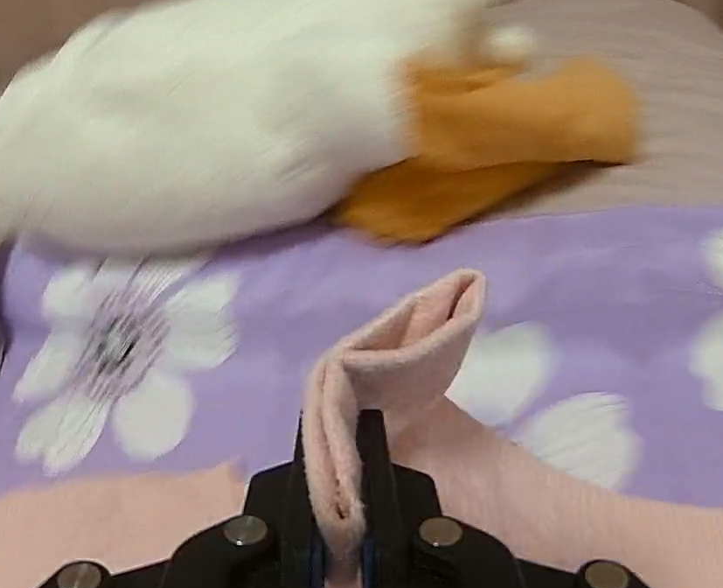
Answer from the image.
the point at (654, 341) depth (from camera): 36 cm
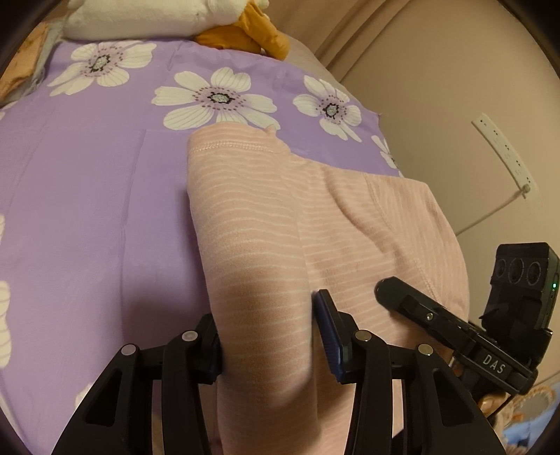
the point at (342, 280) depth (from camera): 13 cm
